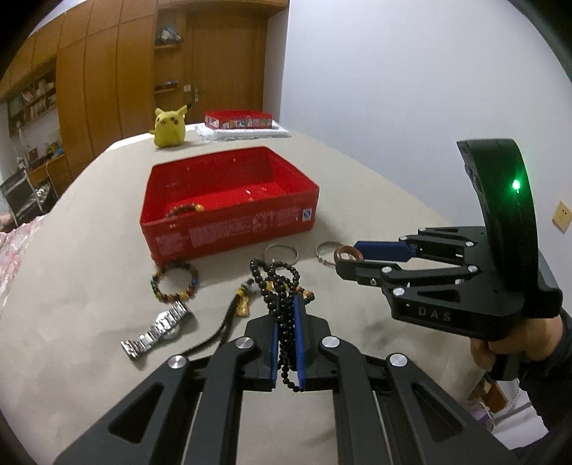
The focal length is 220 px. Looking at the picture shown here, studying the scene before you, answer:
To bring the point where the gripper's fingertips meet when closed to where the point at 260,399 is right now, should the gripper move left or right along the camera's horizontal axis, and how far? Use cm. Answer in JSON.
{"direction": "left", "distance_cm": 2.1}

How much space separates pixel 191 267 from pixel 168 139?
64.8 centimetres

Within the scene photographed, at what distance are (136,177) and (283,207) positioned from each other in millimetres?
458

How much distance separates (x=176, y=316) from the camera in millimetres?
194

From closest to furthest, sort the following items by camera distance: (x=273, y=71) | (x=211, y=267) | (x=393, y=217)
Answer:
(x=211, y=267) < (x=393, y=217) < (x=273, y=71)

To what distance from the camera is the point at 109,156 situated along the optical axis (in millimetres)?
665

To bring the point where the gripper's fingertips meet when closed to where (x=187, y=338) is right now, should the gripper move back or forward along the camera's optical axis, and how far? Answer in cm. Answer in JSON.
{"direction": "forward", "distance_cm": 5.7}

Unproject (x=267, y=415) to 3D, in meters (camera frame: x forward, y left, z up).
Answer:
(0.140, 0.015, -0.141)

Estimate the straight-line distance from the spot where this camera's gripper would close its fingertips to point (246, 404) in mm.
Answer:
106

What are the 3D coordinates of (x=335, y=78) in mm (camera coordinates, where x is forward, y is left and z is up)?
(1222, -356, 1178)

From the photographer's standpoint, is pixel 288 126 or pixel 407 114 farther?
pixel 288 126

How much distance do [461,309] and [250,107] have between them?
3039mm

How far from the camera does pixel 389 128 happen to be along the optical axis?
1012 mm

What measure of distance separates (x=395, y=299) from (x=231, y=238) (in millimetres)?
219

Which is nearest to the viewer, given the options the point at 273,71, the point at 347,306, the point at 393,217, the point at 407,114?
the point at 347,306

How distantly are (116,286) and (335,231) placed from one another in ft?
1.08

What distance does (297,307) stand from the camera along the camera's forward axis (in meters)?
0.10

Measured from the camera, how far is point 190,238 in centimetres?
25.0

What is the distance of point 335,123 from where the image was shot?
55.82 inches

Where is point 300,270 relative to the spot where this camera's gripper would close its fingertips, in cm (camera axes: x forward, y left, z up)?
(14.0, -1.7, 0.1)

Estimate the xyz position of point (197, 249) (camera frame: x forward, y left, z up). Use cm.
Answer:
(26.6, 11.4, -0.8)

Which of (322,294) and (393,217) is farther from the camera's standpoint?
(393,217)

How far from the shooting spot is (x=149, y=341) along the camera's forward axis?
17.4 centimetres

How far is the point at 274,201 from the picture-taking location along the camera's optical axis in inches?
10.86

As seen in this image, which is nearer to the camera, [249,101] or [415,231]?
[415,231]

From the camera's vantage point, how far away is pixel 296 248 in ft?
0.99

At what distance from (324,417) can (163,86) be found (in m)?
2.49
